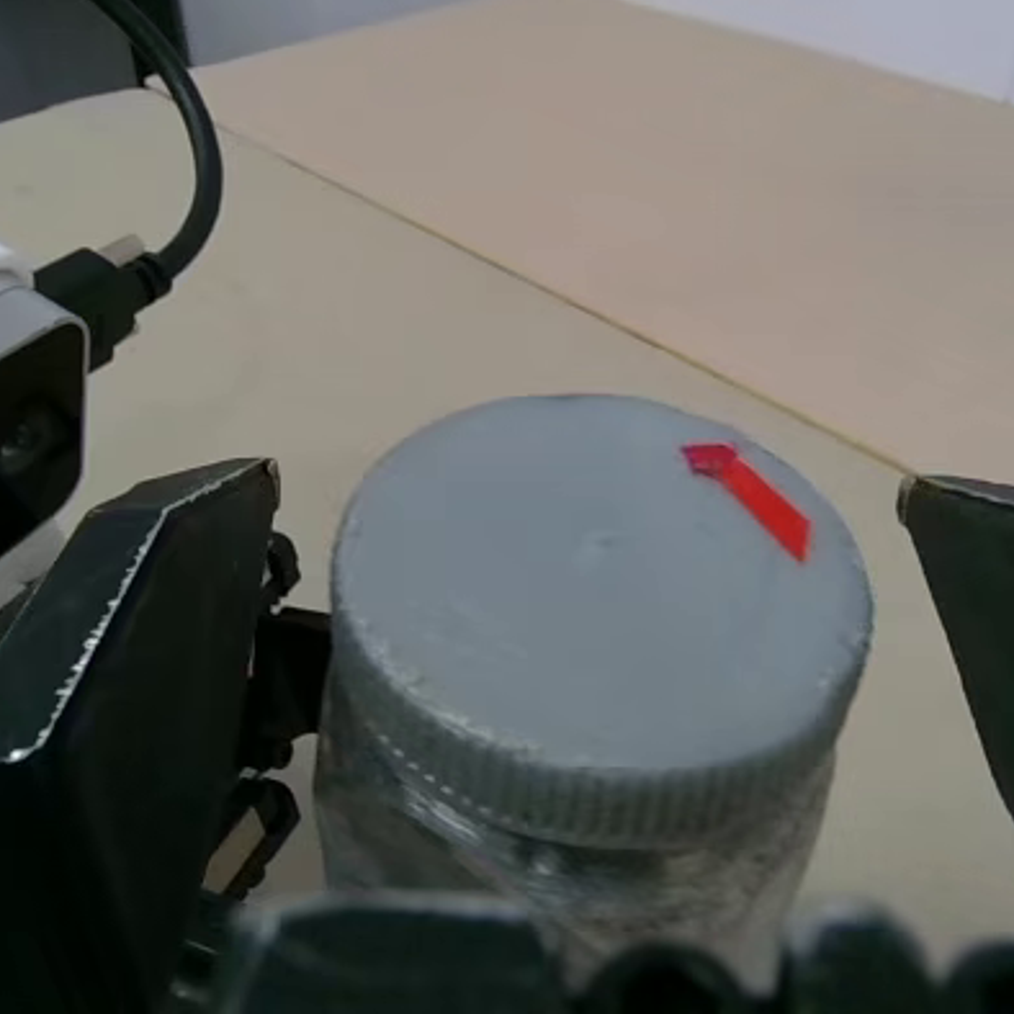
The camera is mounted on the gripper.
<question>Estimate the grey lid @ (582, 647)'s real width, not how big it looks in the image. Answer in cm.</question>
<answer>4.7 centimetres</answer>
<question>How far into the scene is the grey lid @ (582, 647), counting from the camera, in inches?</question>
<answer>3.1 inches</answer>
